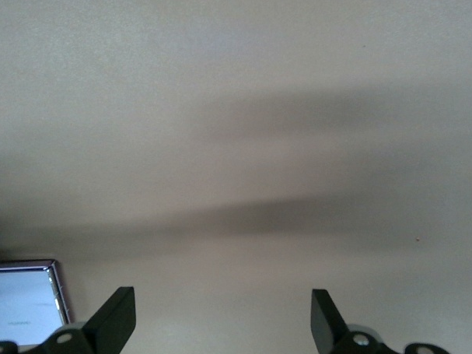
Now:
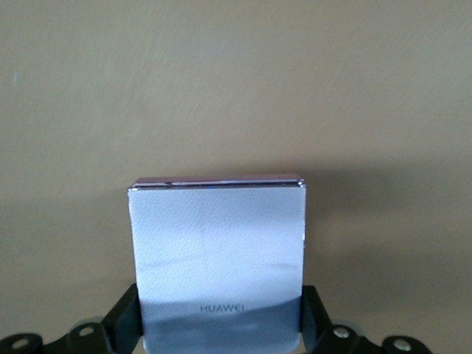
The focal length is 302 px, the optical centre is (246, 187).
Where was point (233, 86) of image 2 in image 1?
[13, 163]
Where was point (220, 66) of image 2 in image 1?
[1, 150]
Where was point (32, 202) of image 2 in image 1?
out of view
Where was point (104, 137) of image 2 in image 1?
out of view
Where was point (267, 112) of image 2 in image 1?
[40, 179]
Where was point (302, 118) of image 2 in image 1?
[64, 182]
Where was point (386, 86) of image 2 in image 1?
[115, 163]
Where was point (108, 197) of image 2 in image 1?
out of view
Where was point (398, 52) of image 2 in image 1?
[119, 142]
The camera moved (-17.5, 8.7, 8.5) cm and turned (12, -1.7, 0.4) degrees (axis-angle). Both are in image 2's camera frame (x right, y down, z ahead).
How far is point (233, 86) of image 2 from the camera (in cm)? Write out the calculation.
In image 1: (13, 163)
Lens distortion: small
With the camera's turn undone = (13, 163) rotated by (-12, 1.7, -0.4) degrees = (26, 228)
Disparity in x = 26 - 233 = -207 px
Pixels from centre = 26 - 246 = -220 px
Depth = (focal length * move right - pixels from centre * move ahead) / disparity = (302 * (-17.5) - (-220) * 8.5) / (-207) = (-5285 - (-1870)) / (-207) = -3415 / (-207) = 16.5 cm
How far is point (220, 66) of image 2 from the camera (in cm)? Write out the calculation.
In image 1: (1, 150)
Lens distortion: small
With the camera's turn undone = (1, 150) rotated by (-12, 1.7, -0.4) degrees = (16, 215)
Disparity in x = 16 - 220 = -204 px
Pixels from centre = 16 - 246 = -230 px
Depth = (focal length * move right - pixels from centre * move ahead) / disparity = (302 * (-17.5) - (-230) * 8.5) / (-204) = (-5285 - (-1955)) / (-204) = -3330 / (-204) = 16.3 cm
